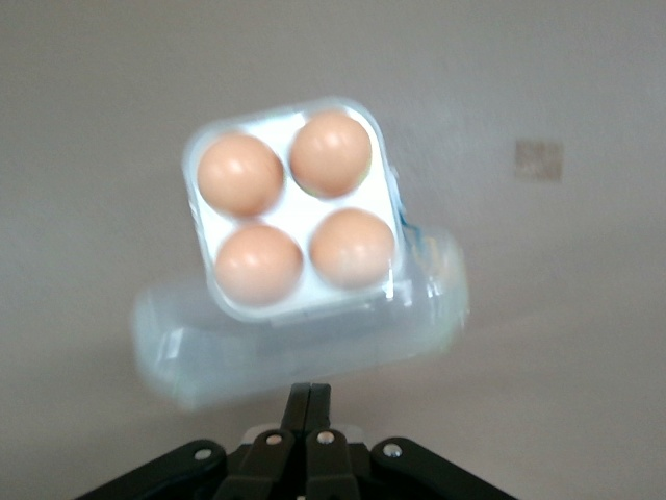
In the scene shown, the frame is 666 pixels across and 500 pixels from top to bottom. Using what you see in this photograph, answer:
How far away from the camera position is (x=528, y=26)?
0.23 m

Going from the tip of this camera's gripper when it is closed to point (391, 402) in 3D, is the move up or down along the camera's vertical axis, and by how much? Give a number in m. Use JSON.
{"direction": "down", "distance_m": 0.025}

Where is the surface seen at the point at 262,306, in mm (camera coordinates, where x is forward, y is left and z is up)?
(194, 35, -25)

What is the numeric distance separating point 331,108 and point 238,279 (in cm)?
11.2

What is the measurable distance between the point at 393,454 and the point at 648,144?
0.24 m

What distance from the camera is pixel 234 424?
0.23 m

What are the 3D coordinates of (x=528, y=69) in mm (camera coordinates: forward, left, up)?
(234, -112, 108)

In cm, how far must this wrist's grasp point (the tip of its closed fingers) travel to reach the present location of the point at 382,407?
8.7

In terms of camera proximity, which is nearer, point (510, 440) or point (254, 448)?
point (254, 448)

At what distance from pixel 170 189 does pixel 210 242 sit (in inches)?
1.99

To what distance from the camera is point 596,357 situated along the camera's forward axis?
24.1cm

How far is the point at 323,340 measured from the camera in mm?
234

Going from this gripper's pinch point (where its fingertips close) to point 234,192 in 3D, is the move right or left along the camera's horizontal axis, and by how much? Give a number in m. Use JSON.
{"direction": "left", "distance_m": 0.037}

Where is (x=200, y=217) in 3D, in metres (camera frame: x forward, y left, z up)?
(0.206, 0.070, 0.019)

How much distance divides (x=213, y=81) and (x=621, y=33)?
0.24m

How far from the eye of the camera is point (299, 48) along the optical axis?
0.752 feet

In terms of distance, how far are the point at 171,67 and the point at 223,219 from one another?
0.10 m

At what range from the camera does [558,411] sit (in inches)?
9.53

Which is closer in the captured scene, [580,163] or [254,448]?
[254,448]

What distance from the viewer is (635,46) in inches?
9.27

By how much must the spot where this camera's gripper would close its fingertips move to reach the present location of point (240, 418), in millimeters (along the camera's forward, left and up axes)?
(71, 46, -34)

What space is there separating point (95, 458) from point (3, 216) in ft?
0.49

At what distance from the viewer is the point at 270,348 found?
0.744 ft

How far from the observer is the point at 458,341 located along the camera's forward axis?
23.8 centimetres

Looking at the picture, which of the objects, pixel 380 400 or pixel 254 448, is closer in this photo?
pixel 254 448
